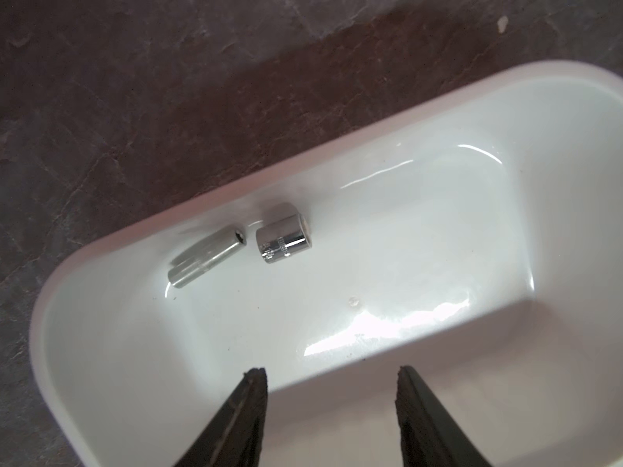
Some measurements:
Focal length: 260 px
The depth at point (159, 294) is 16.5 centimeters.
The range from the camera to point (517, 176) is 13.2 centimeters.
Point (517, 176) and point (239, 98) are 15.5 centimeters apart.
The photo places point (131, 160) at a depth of 15.7 centimeters.
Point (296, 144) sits 14.9 centimeters from the camera.
